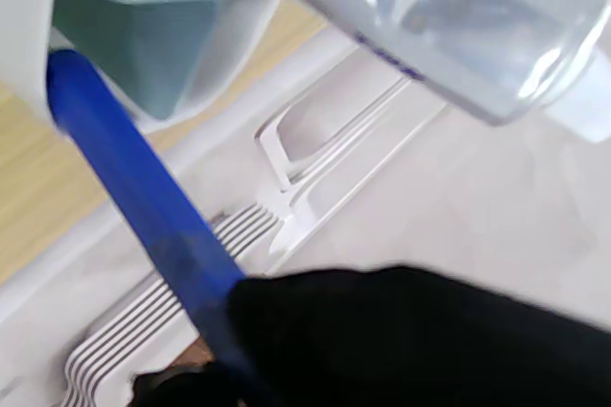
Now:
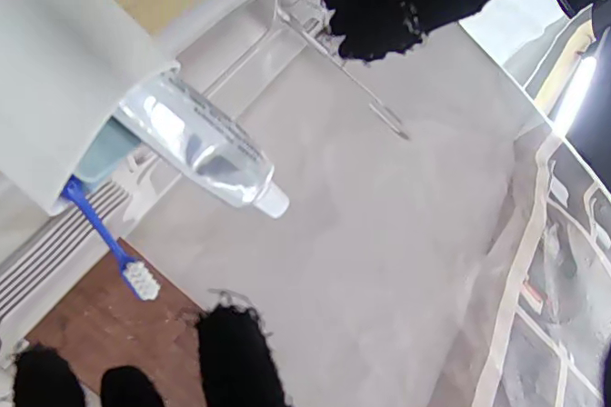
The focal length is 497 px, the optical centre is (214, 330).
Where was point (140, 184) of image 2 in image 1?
[294, 206]
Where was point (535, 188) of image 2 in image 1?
out of view
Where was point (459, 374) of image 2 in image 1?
out of view
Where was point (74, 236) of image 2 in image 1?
hidden
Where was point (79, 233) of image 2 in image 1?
hidden
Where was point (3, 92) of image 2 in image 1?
out of view
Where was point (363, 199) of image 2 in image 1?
out of view
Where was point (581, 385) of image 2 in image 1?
out of view
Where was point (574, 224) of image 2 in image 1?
out of view
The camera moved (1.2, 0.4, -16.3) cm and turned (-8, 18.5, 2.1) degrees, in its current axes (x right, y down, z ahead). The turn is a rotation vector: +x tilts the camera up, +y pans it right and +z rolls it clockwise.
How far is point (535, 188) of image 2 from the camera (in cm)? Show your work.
In image 1: out of view, so can't triangulate
Depth ~ 91.6 cm
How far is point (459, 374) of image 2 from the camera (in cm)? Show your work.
In image 1: out of view, so can't triangulate
Depth ~ 76.6 cm
